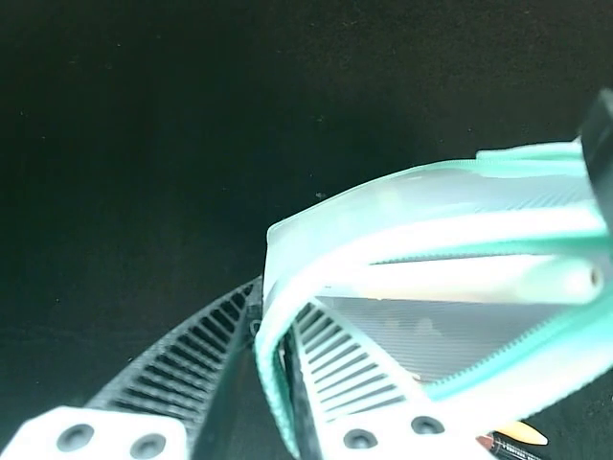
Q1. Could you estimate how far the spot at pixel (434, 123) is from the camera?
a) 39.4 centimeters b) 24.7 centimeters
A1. b) 24.7 centimeters

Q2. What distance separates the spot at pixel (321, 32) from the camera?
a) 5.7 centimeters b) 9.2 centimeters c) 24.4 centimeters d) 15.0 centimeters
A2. c) 24.4 centimeters

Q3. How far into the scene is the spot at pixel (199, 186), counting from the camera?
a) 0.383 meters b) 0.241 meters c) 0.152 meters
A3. b) 0.241 meters

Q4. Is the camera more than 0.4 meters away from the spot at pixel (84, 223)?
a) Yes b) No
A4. b) No

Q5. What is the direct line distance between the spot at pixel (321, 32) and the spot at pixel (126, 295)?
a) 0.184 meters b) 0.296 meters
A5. a) 0.184 meters

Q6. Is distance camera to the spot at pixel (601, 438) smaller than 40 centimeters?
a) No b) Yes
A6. b) Yes

